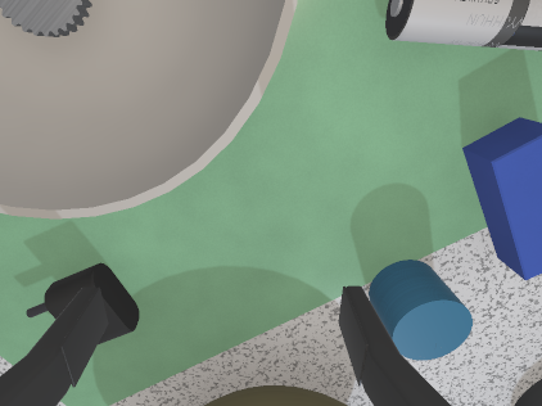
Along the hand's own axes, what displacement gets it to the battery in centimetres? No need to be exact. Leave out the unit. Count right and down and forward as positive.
+9, -8, +4
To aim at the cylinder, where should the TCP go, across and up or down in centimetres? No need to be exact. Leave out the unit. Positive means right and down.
+8, +2
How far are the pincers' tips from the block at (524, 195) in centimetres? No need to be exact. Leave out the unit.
13
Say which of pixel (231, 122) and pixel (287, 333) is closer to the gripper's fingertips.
pixel (231, 122)
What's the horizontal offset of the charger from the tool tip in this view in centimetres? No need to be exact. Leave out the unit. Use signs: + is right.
-5
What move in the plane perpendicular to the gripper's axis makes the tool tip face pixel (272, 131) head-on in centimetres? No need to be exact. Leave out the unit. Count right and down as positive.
+2, -4
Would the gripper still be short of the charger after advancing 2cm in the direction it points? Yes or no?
yes
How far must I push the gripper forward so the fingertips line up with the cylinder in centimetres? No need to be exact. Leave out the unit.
3
